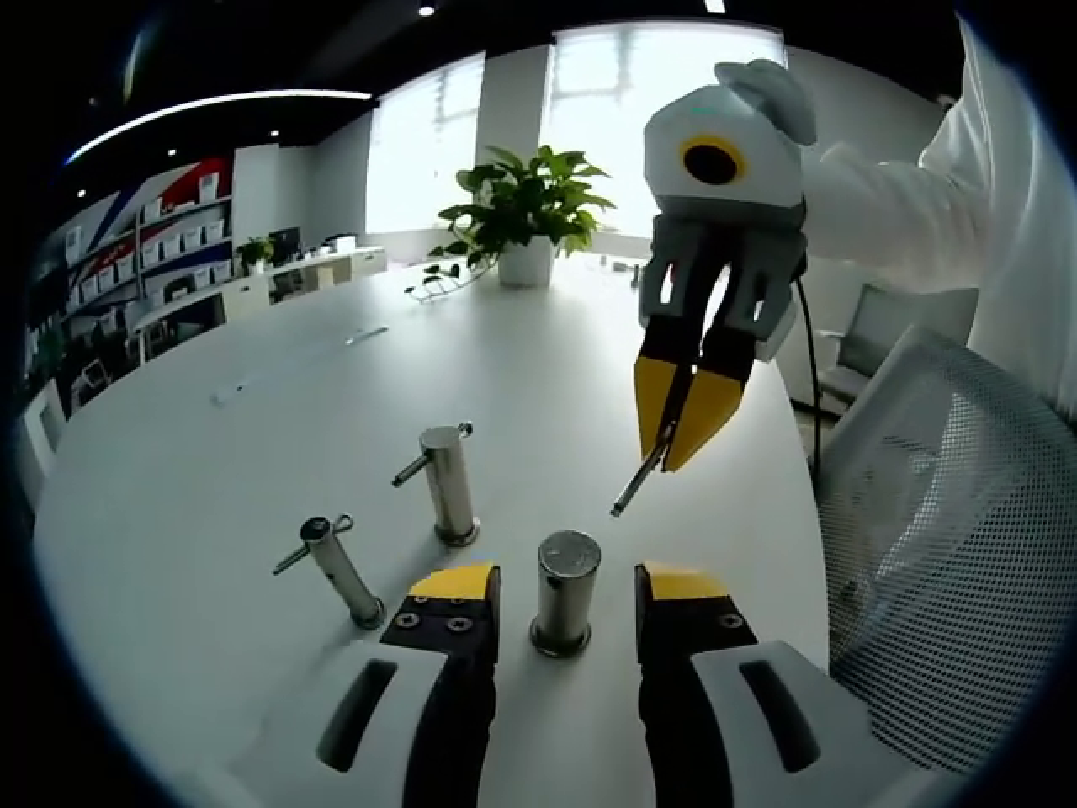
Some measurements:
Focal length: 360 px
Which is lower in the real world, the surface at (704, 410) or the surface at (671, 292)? It's the surface at (704, 410).
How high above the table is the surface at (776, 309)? It's 5.2 inches up.
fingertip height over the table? The drop is 1.8 inches.
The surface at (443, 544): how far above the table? It's 0.0 inches up.
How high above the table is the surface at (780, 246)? It's 6.4 inches up.
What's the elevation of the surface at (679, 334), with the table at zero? Its height is 4.4 inches.
